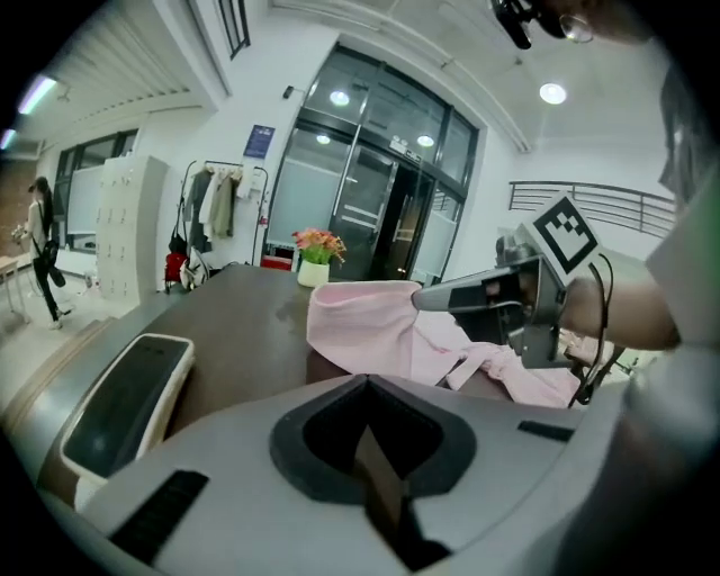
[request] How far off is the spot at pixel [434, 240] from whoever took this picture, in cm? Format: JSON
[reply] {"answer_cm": 327.0}
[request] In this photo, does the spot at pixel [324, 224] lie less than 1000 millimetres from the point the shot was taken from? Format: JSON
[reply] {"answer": false}
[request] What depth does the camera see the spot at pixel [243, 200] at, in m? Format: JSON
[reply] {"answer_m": 1.701}
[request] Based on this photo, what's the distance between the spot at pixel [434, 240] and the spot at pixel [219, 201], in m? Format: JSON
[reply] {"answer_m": 3.508}
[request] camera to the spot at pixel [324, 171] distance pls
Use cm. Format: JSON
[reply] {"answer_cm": 219.6}
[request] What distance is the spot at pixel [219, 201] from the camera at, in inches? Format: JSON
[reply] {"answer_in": 50.2}
